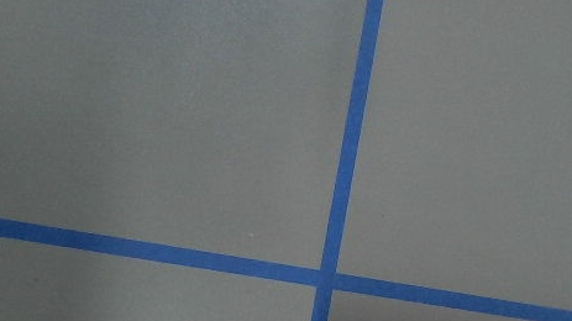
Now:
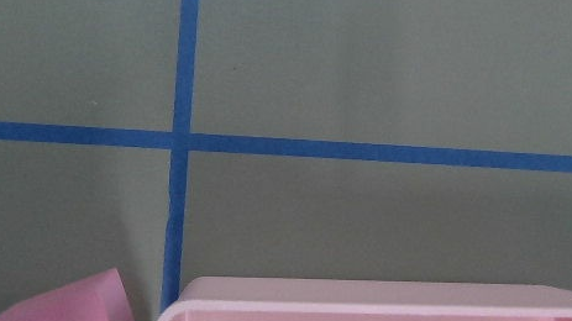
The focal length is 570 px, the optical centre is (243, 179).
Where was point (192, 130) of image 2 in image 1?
[338, 270]
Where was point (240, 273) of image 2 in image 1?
out of view
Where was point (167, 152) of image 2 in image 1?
[313, 289]
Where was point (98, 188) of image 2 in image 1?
[244, 317]
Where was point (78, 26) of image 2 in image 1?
[245, 160]
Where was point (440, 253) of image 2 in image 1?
out of view
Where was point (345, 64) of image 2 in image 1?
[484, 222]
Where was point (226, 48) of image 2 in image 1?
[379, 196]
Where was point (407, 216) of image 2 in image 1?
out of view
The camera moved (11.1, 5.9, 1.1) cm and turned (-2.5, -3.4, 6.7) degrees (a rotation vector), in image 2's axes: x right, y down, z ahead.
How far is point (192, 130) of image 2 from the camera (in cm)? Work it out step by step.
In image 1: (338, 270)
Lens distortion: small
Corrected for the turn = (338, 270) rotated by (2.5, 3.4, -6.7) degrees = (381, 232)
Parallax in x = 381 − 192 = 189 px
Pixels from centre = 381 − 243 = 138 px
Depth = (focal length × move right − pixels from centre × move ahead) ÷ parallax = (570 × 11.1 − 138 × 1.1) ÷ 189 = (6327 − 151.8) ÷ 189 = 6175.2 ÷ 189 = 32.7 cm
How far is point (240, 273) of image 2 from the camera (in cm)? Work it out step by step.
In image 1: out of view, so can't triangulate
Depth ≈ 32.9 cm
